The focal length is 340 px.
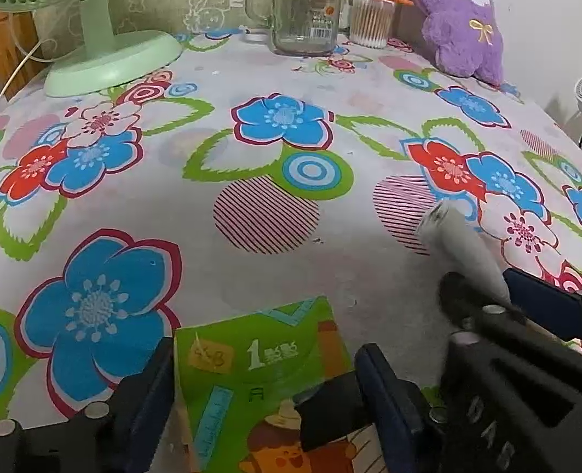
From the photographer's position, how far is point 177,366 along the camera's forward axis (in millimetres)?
94

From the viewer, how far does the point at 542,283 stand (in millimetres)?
120

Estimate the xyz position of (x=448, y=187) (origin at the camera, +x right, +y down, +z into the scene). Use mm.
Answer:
(103, -33, 202)

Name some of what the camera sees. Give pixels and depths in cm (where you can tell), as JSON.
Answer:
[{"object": "green tissue pack", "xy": [275, 402], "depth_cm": 8.9}, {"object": "glass jar mug", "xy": [307, 2]}]

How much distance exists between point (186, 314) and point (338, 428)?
0.257ft

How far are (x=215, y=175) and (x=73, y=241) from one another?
0.090 metres

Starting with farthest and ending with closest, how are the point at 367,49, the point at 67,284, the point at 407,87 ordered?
the point at 367,49, the point at 407,87, the point at 67,284

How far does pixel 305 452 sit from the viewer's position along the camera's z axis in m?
0.079

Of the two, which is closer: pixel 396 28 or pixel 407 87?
pixel 407 87

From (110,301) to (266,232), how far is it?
8.1cm

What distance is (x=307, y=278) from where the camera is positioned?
0.490 ft

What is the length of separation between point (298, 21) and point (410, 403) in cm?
36.6

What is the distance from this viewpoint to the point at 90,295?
0.437 feet

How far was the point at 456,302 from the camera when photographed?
12.1 cm

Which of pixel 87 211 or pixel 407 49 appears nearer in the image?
pixel 87 211

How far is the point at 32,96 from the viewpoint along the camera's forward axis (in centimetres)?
28.9

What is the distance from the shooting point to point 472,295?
11.6 cm

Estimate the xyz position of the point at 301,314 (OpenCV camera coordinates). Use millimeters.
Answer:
(4, 25, 105)
